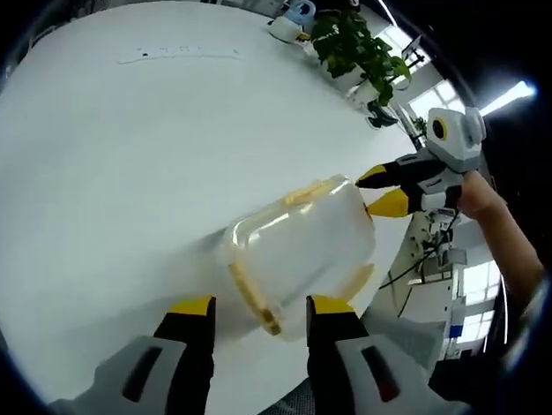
Q: If you stretched a string from the surface at (272,356) straight to the white table @ (124,155), how long would it be? Round it.
A: About 28 centimeters apart.
Q: Which one is more in the foreground, the surface at (152,305) or the white table @ (124,155)?
A: The surface at (152,305) sits closer.
Q: Give the depth of the surface at (115,224) relative to the camera. Round it.
A: Maybe 13 centimeters.
Q: What's the distance from my viewpoint to the surface at (199,65)? Round it.
A: Around 24 centimeters.
Q: Please identify which of the surface at (245,137) and the surface at (216,215) is nearest the camera.
A: The surface at (216,215) sits closer.
Q: Would you say the surface at (272,356) sits under 30 centimeters away from the camera?
A: yep
Q: What distance separates the surface at (402,131) from the camera? Round it.
A: 105 centimeters or so.
